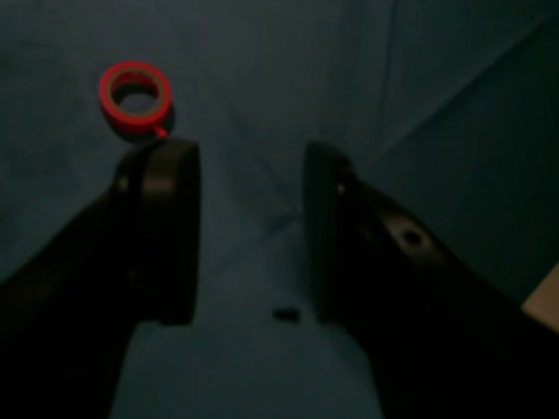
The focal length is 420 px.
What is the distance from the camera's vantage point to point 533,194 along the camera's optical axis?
16.20 inches

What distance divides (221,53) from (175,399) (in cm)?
23.9

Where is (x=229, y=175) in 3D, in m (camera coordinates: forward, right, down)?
(0.289, -0.035, -0.024)

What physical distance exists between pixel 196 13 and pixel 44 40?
0.11m

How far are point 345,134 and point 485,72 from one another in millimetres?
199

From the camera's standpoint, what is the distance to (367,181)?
33.6cm

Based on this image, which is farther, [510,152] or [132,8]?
[510,152]

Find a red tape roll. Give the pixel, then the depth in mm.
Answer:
(133, 97), 274 mm

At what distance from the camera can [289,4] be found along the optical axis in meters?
0.35

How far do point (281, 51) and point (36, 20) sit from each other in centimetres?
17.9

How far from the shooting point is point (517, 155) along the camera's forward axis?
0.42 meters

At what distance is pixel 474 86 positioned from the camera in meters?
0.42

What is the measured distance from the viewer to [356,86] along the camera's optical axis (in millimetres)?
361

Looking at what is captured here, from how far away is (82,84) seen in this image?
0.27 metres

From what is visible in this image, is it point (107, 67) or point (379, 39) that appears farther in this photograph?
point (379, 39)

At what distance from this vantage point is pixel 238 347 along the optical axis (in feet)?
0.85

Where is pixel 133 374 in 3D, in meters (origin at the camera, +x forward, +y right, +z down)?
(0.233, -0.082, 0.092)
